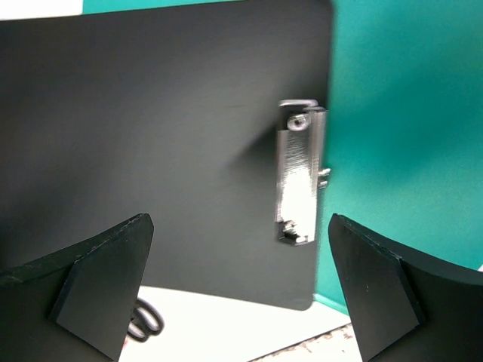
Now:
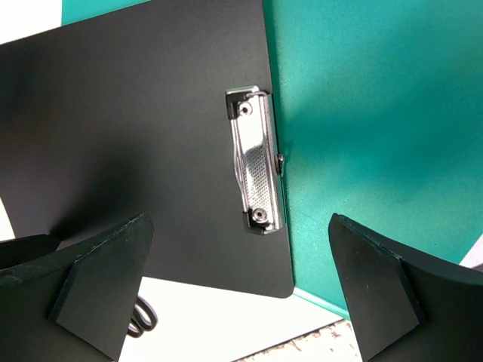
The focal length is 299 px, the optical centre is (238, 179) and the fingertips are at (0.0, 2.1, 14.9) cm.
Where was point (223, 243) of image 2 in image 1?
[245, 252]
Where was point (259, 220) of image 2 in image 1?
[292, 231]
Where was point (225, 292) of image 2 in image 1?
[237, 300]
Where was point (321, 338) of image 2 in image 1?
[332, 340]
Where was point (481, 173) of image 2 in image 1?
out of view
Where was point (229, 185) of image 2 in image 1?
[260, 194]
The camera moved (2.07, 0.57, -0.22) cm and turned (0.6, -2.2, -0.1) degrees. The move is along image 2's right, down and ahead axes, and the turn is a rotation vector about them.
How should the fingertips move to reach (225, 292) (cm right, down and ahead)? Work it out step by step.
Match in image 1: (237, 300)
Lens distortion: small
With the camera's turn undone = (237, 300) rotated by (-0.6, 2.2, 0.1) degrees = (248, 304)
Parallax in x = 248 - 225 = 23 px
Pixels from centre = 248 - 238 = 10 px
Depth = (focal length * move right - pixels from centre * move ahead) / parallax = (299 * 2.07 - 10 * (-0.22)) / 23 = (618.93 - (-2.2)) / 23 = 621.13 / 23 = 27.0 cm
Right of the camera = (x - centre x) * depth / focal length = (225 - 238) * 27.0 / 299 = -1.2 cm
Down from the camera = (y - centre y) * depth / focal length = (292 - 179) * 27.0 / 299 = 10.2 cm
Offset = (right, down, depth) - fingertips = (-1.2, 10.2, 27.0) - (0.0, 2.1, 14.9) = (-1.2, 8.1, 12.1) cm
If I closed now, would that point be between the fingertips? no
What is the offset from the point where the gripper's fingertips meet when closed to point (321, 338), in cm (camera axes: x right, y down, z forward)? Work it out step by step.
Match in image 1: (332, 340)
Lens distortion: small
With the camera's turn undone = (332, 340) rotated by (-0.6, 2.2, 0.1) degrees = (345, 346)
Parallax in x = 345 - 321 = 24 px
Pixels from centre = 345 - 238 = 107 px
Depth = (focal length * move right - pixels from centre * move ahead) / parallax = (299 * 2.07 - 107 * (-0.22)) / 24 = (618.93 - (-23.54)) / 24 = 642.47 / 24 = 26.8 cm
Right of the camera ≈ 7.5 cm
Down from the camera ≈ 14.5 cm
Offset = (right, down, depth) - fingertips = (7.5, 14.5, 26.8) - (0.0, 2.1, 14.9) = (7.5, 12.4, 11.9) cm
If I closed now, would that point be between the fingertips? no
